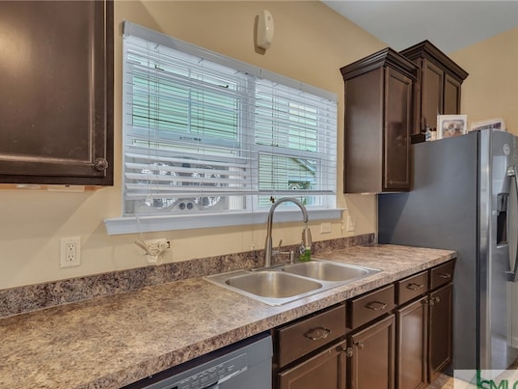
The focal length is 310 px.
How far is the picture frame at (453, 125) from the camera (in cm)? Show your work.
Edge pixels: (436, 126), (467, 126)
True size ≈ 23.4 cm
Size in the image = 467 − 436 = 31 px
Distance = focal length × true size ÷ size in the image = 310 × 23.4 ÷ 31 = 234.0 cm
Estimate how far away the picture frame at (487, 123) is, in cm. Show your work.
Edge pixels: (471, 124), (505, 124)
True size ≈ 30.8 cm
Size in the image = 505 − 471 = 34 px
Distance = focal length × true size ÷ size in the image = 310 × 30.8 ÷ 34 = 280.8 cm
